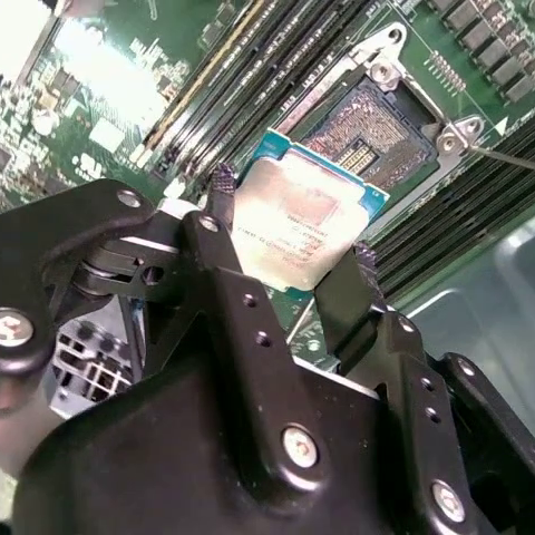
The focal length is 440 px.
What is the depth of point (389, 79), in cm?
18.3
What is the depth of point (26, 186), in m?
0.224
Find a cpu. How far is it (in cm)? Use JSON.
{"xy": [303, 223], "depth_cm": 14.3}
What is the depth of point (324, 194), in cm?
13.7
